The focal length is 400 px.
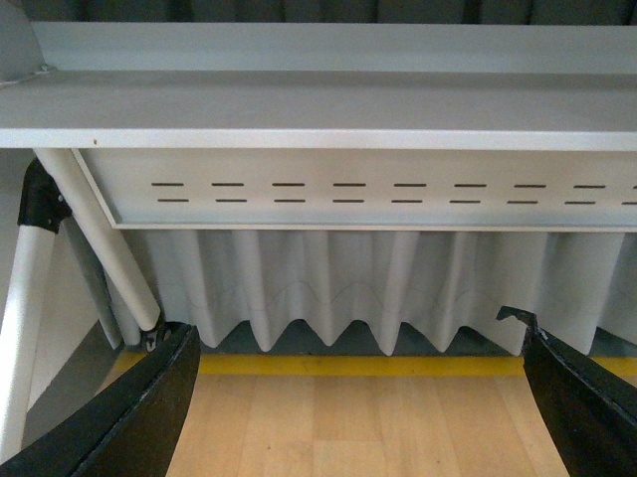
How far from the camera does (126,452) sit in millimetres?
69

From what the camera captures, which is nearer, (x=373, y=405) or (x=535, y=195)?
(x=535, y=195)

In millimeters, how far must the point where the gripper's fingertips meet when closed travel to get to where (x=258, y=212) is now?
525

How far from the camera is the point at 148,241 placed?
0.734m

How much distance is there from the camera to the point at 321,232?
71.2 centimetres

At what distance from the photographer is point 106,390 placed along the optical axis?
0.241ft

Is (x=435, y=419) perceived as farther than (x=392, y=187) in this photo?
Yes

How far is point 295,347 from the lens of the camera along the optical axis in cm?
86.4

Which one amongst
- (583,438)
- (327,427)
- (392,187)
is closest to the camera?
(583,438)

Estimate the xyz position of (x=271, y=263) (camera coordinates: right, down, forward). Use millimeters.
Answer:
(-88, 37, 751)

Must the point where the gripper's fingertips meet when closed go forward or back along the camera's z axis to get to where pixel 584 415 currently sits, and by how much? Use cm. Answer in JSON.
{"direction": "back", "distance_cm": 2.4}

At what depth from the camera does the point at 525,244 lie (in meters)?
0.716

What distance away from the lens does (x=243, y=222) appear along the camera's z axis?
62.0 centimetres

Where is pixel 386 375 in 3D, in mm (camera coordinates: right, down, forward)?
(138, 264, 798)

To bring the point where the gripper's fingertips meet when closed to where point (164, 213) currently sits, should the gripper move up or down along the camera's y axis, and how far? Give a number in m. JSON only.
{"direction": "up", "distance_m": 0.069}

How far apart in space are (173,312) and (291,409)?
30.5 cm

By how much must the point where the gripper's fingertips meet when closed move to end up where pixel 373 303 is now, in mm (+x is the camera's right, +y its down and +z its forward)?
(103, 98, 699)

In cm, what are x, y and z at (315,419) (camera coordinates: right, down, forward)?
(-0.6, 31.8, 71.7)

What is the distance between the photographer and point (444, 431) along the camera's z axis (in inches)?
27.36

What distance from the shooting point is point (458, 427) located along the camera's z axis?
0.700 m

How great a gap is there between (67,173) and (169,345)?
540mm

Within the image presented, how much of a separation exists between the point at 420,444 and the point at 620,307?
0.467 metres

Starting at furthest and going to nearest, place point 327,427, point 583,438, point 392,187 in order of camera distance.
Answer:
point 327,427
point 392,187
point 583,438

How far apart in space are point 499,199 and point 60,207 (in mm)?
644

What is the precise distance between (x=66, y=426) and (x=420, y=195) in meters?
0.566

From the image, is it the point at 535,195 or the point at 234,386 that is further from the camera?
the point at 234,386

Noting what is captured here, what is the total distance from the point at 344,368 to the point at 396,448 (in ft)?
0.618
